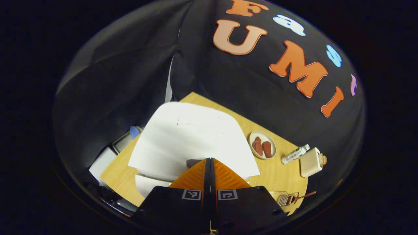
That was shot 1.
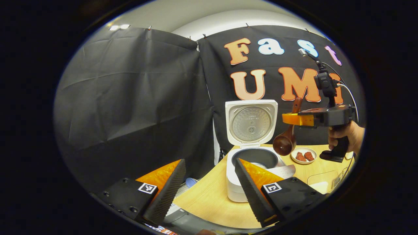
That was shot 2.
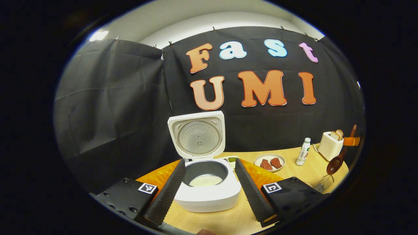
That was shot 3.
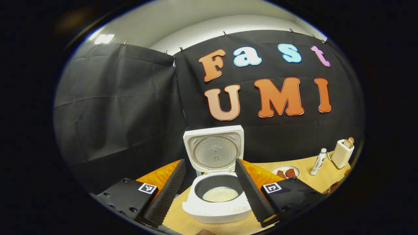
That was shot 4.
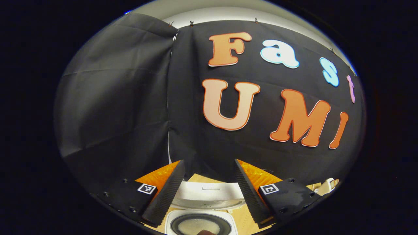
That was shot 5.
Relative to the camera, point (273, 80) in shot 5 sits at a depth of 43.0 centimeters.
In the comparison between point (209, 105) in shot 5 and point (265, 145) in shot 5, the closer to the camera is point (265, 145) in shot 5.
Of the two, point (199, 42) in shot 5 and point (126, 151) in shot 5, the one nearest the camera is point (126, 151) in shot 5.
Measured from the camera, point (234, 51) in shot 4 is 71.1 centimeters away.
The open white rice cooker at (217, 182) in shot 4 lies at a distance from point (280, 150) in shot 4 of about 54.1 centimeters.
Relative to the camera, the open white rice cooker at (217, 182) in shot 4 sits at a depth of 44.7 centimeters.
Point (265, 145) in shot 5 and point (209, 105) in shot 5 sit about 41.9 centimeters from each other.
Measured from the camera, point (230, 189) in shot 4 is 42.3 centimeters away.
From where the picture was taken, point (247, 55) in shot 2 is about 74.5 centimeters away.
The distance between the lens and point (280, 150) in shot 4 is 61.8 centimeters.
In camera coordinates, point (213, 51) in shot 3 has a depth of 76.4 centimeters.
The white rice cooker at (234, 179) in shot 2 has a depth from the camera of 26.3 centimeters.
